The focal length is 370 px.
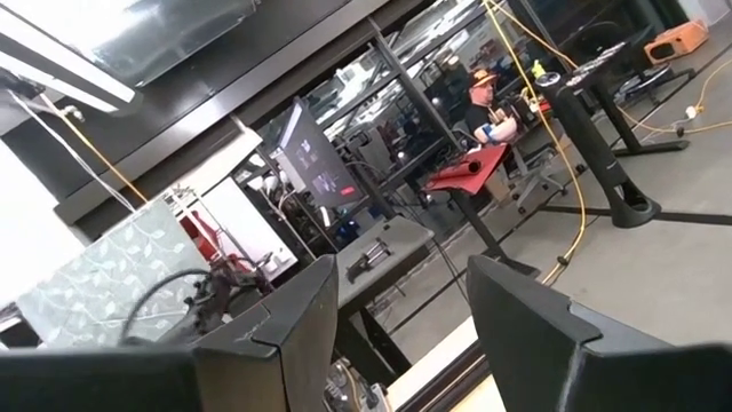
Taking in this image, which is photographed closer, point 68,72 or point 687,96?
point 68,72

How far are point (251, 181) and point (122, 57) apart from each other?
129.2cm

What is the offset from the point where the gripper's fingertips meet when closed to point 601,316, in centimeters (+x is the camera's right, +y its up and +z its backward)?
(3.2, -0.2, 4.0)

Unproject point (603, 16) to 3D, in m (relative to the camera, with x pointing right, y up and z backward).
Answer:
(2.452, 2.017, -3.922)

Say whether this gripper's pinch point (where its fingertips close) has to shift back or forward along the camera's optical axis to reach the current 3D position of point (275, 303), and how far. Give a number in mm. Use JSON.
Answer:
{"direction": "back", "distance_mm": 37}

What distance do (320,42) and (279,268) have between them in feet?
6.713

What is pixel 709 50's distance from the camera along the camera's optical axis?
3612mm

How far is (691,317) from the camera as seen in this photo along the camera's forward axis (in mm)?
1436

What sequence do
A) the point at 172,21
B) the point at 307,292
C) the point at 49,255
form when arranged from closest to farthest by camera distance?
the point at 307,292
the point at 172,21
the point at 49,255

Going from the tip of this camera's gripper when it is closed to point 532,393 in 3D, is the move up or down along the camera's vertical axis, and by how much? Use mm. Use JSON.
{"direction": "down", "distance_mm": 18}

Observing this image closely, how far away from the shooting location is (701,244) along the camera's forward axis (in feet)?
5.630

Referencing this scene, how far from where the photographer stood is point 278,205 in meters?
3.275

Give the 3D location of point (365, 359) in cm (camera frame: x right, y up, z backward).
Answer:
(-2.2, -44.4, -106.8)

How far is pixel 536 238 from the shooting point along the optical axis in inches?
108.15

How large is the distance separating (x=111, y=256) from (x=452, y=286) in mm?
2290

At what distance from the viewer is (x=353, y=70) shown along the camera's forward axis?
3.526 m

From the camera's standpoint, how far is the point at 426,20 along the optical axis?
3553 millimetres

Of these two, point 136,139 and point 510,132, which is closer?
point 510,132

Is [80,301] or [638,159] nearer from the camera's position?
[80,301]

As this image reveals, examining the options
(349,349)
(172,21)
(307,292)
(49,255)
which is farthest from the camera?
(49,255)

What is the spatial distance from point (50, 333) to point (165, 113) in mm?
1902

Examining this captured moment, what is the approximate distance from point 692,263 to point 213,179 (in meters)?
3.304

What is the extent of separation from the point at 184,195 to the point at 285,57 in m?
1.696

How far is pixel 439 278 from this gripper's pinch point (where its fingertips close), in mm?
3244

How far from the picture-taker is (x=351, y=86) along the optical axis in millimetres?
3530

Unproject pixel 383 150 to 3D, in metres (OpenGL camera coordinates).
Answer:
(0.104, 0.542, -3.644)

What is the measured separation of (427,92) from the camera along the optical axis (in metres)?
3.594
